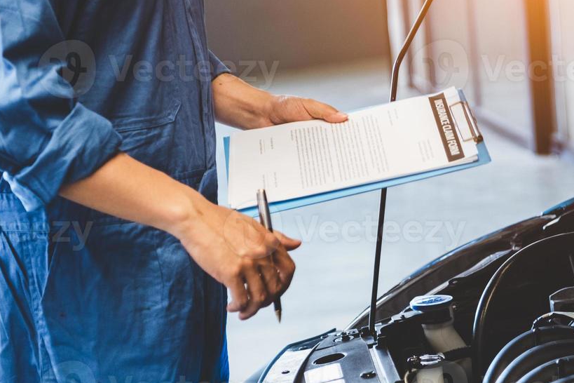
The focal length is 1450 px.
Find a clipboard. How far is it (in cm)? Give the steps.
Location: (462, 126)
Edge pixels: (239, 211), (482, 139)
Span in the image = √((482 − 239)² + (211 − 139)²) = 253 px
Physical span ≈ 28.5 cm
Depth = focal length × physical span / span in the image = 1450 × 28.5 / 253 = 163.3 cm
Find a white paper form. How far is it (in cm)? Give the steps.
Location: (350, 149)
Edge pixels: (230, 174), (467, 126)
Span in the image = √((467 − 230)² + (174 − 126)²) = 242 px
Physical span ≈ 27.2 cm
Depth = focal length × physical span / span in the image = 1450 × 27.2 / 242 = 163.0 cm
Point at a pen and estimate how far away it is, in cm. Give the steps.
Location: (269, 227)
Edge pixels: (262, 189), (279, 322)
Span in the image = √((279 − 262)² + (322 − 189)²) = 134 px
Physical span ≈ 13.6 cm
Depth = focal length × physical span / span in the image = 1450 × 13.6 / 134 = 147.2 cm
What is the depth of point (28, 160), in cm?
142.5
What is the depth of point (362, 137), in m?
1.663
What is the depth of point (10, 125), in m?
1.416
